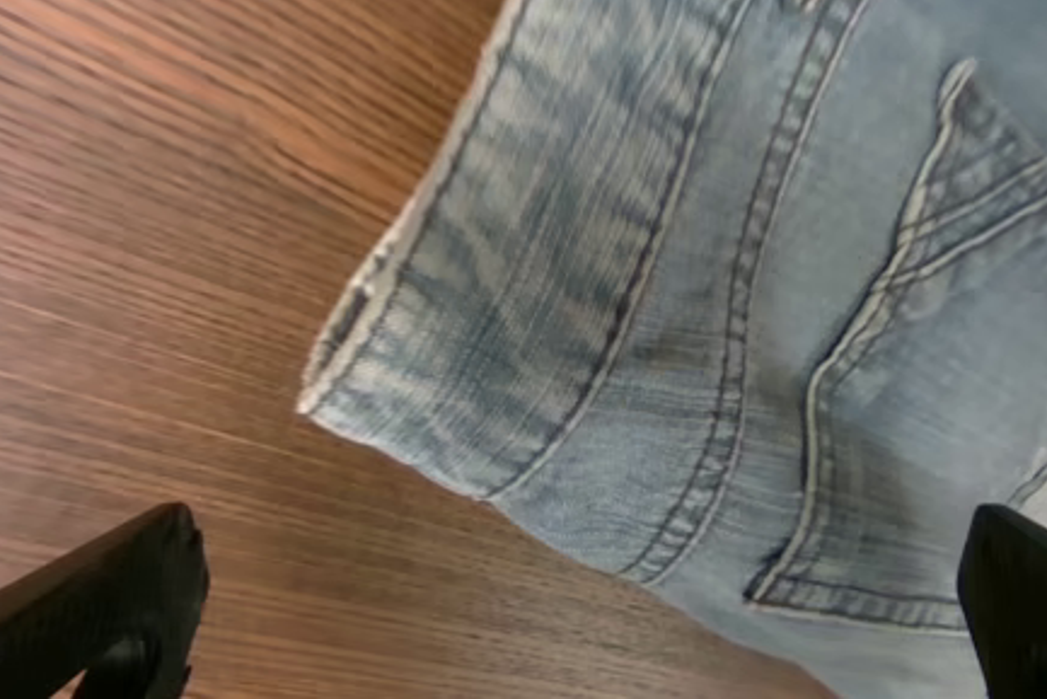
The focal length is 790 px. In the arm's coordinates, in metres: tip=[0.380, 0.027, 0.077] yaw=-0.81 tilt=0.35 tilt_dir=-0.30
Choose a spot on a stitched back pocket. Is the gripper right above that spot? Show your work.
Stitched back pocket: pixel (951, 393)
Going straight down, the gripper lands at: (515, 409)
Offset right in the picture ≈ 0.123 m
Offset up in the picture ≈ -0.029 m (measured in the arm's xy plane; from this camera angle, the point appears above the landing spot)
Picture right, in the arm's axes = (cos(yaw), sin(yaw)) = (cos(-0.81), sin(-0.81)) = (0.689, -0.724)
Picture up, in the arm's axes = (-sin(yaw), cos(yaw)) = (0.724, 0.689)
Move = offset right × picture right + offset up × picture up = 0.123 × (0.689, -0.724) + (-0.029) × (0.724, 0.689) = (0.064, -0.109) m
Goal = tip + move = (0.380, 0.027) + (0.064, -0.109) = (0.444, -0.082) m
Distance to move = √(0.064² + (-0.109)²) = 0.126 m
Lined up (within 0.02 m)? 0.126 ≥ 0.02, so no
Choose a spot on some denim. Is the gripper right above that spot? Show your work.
Denim: pixel (869, 250)
Going straight down, the gripper lands at: (515, 409)
Offset right in the picture ≈ 0.085 m
Offset up in the picture ≈ 0.015 m
Picture right, in the arm's axes = (cos(yaw), sin(yaw)) = (cos(-0.81), sin(-0.81)) = (0.689, -0.724)
Picture up, in the arm's axes = (-sin(yaw), cos(yaw)) = (0.724, 0.689)
Move = offset right × picture right + offset up × picture up = 0.085 × (0.689, -0.724) + 0.015 × (0.724, 0.689) = (0.069, -0.051) m
Goal = tip + move = (0.380, 0.027) + (0.069, -0.051) = (0.449, -0.024) m
Distance to move = √(0.069² + (-0.051)²) = 0.086 m
Lined up (within 0.02 m)? 0.086 ≥ 0.02, so no
